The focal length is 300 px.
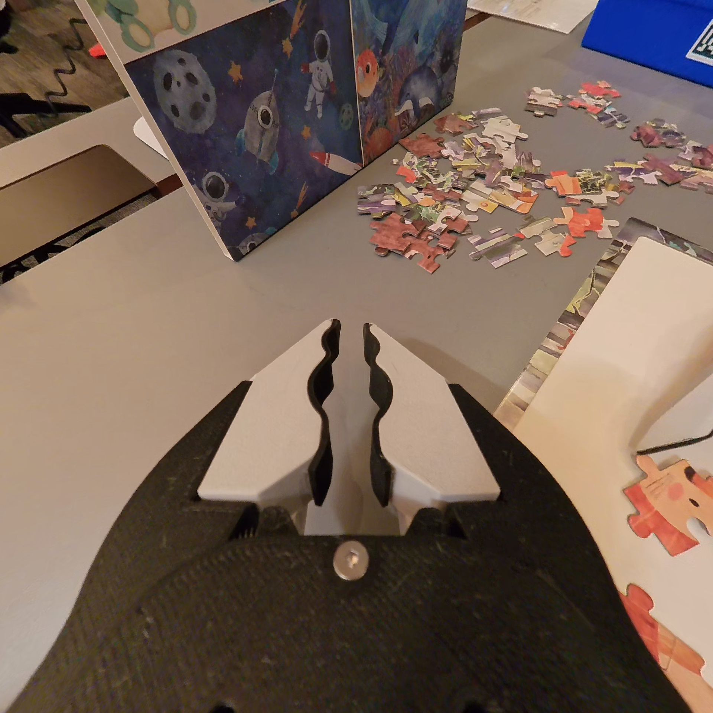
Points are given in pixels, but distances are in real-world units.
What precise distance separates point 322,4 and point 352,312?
182 millimetres

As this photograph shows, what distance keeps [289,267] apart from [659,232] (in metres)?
0.29

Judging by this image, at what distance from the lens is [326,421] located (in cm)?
8.3

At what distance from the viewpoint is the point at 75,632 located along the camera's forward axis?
4.5cm

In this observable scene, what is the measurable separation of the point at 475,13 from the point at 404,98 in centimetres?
34.2

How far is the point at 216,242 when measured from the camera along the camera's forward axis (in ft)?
0.77

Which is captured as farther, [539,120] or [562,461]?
[539,120]

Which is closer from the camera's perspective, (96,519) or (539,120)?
(96,519)

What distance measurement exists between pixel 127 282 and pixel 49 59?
3.04 meters

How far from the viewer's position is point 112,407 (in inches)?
6.85

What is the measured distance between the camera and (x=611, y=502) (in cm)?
15.1

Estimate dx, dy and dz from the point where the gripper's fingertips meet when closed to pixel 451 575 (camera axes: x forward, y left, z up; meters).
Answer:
(-0.104, -0.015, -0.050)

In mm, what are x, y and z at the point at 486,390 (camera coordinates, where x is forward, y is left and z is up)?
(178, -78, -20)

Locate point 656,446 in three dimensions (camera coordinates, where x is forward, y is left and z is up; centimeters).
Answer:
(14.6, -14.6, -4.4)

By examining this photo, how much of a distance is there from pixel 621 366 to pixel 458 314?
102 mm

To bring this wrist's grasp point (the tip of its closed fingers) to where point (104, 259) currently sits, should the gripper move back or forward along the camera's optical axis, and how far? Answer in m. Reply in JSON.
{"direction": "forward", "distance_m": 0.072}

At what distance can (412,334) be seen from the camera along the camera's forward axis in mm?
196

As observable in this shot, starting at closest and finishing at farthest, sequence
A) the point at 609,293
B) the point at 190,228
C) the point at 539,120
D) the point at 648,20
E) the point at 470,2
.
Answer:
the point at 609,293
the point at 190,228
the point at 539,120
the point at 648,20
the point at 470,2

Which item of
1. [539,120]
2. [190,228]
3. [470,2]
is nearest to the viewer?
[190,228]

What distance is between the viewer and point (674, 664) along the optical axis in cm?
12.4

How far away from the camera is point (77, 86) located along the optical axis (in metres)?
1.74

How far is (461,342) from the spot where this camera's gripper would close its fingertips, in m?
0.08

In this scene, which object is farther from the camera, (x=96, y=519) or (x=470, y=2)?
(x=470, y=2)

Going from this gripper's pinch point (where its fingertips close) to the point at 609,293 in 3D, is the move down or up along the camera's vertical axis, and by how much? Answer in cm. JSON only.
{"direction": "up", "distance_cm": 3.0}

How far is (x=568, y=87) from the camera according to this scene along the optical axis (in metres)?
0.34

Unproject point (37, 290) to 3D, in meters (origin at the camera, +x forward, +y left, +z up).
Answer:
(0.212, 0.226, 0.047)

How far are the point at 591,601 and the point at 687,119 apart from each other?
19.21 inches
